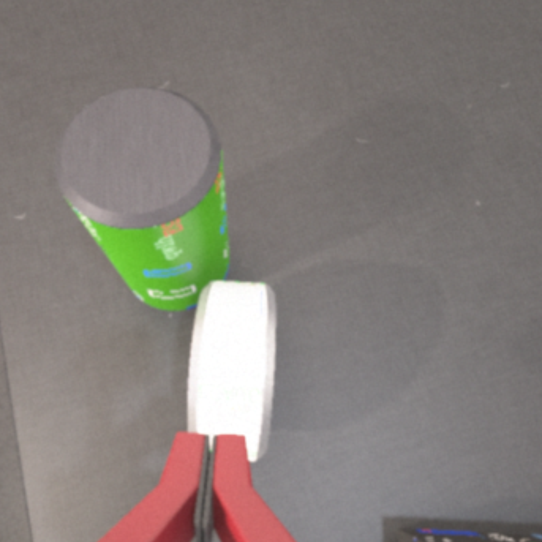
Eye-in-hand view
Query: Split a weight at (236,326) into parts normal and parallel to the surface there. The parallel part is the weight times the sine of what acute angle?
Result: 15 deg
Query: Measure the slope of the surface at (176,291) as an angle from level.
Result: 90 deg
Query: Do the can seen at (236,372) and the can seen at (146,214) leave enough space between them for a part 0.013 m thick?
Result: No
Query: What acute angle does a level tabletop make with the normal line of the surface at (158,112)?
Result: 90 deg
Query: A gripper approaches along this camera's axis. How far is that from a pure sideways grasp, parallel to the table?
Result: 69 deg
